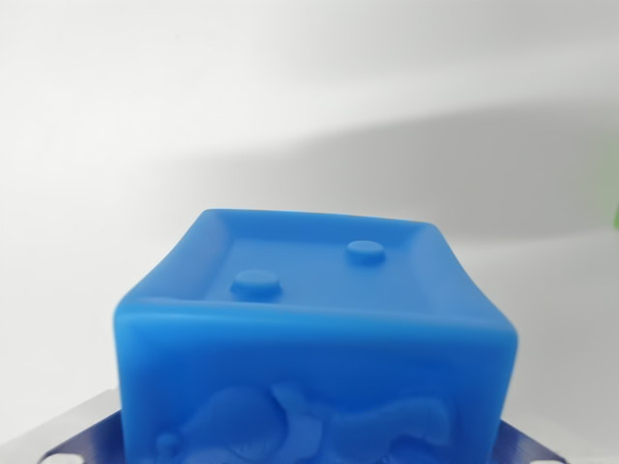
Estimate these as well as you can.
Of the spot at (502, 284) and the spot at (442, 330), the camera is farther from the spot at (502, 284).
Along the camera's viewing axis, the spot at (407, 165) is 8.8 inches out.
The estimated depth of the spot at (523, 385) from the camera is 10.0 inches.
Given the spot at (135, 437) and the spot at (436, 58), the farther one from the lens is the spot at (436, 58).
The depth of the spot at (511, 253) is 9.2 inches.
